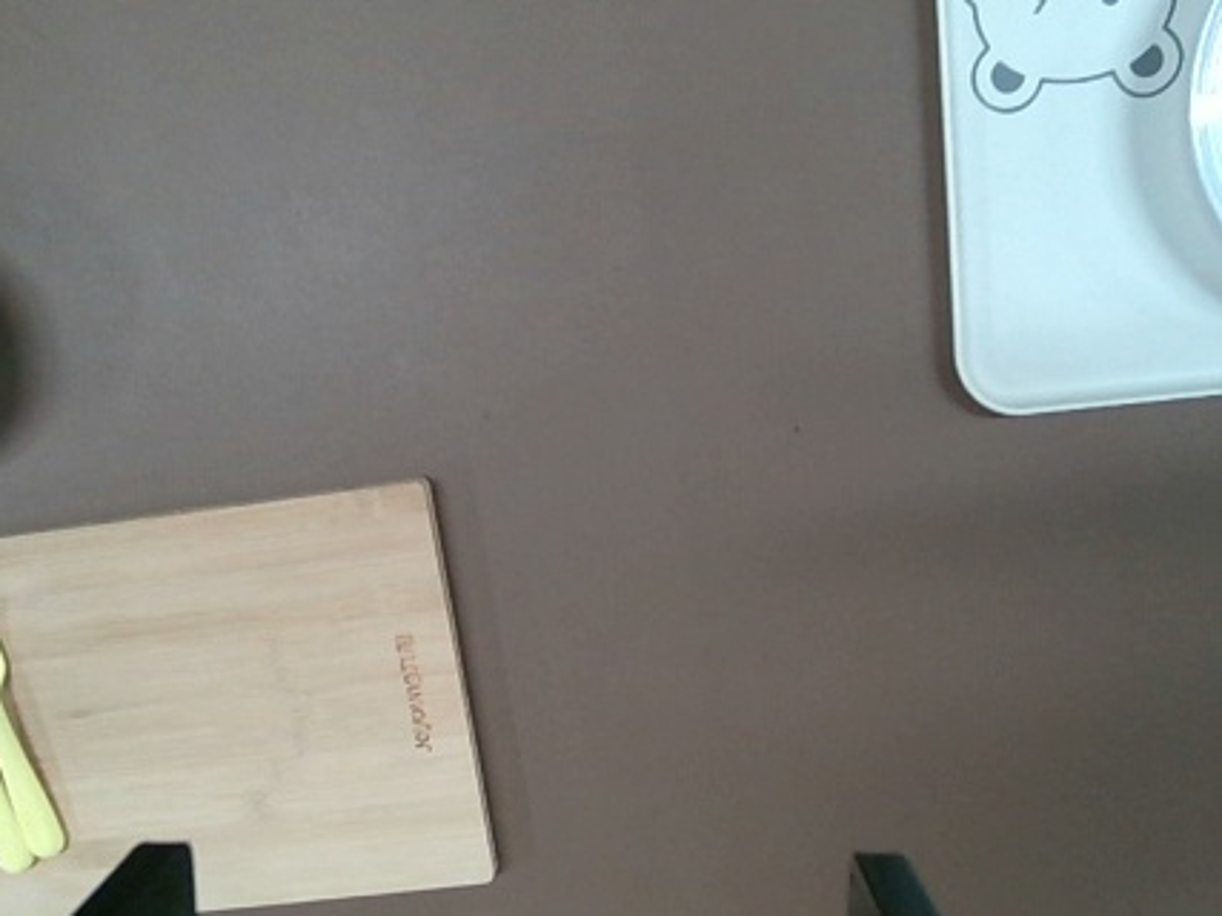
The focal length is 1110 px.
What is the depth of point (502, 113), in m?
0.574
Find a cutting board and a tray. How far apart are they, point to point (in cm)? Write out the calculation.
Cutting board: pixel (236, 685), depth ≈ 62.6 cm
Tray: pixel (1103, 284), depth ≈ 57.4 cm
Difference across the image ≈ 51.5 cm
Depth difference = 62.6 - 57.4 = 5.2 cm
Total distance = sqrt(difference across the image^2 + depth difference^2) = sqrt(51.5^2 + 5.2^2) = 51.8 cm
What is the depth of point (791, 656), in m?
0.622
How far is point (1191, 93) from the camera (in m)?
0.553
